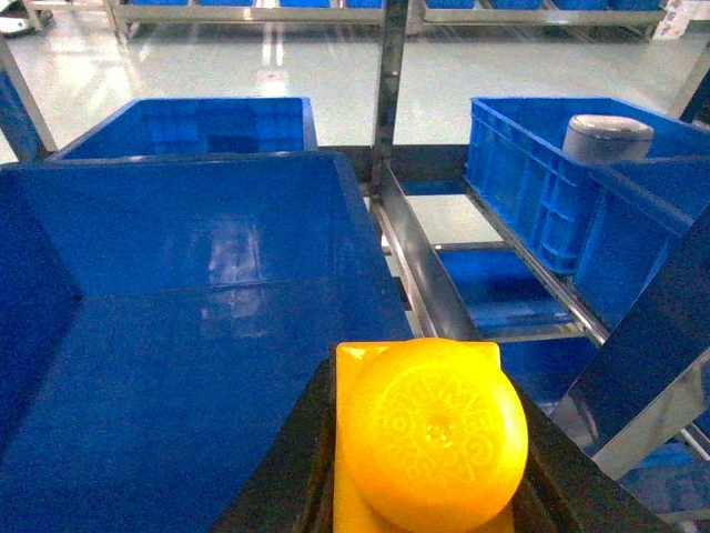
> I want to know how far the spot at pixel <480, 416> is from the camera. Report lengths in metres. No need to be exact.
Approximately 0.06 metres.
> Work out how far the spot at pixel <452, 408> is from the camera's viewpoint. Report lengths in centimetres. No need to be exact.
That's 6 centimetres.
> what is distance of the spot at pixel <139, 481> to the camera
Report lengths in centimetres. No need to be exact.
Looks like 37 centimetres.
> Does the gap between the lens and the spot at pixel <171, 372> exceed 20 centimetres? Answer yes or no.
yes
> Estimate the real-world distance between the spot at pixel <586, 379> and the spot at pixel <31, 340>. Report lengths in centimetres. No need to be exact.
roughly 50 centimetres
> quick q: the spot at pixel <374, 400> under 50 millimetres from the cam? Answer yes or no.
no
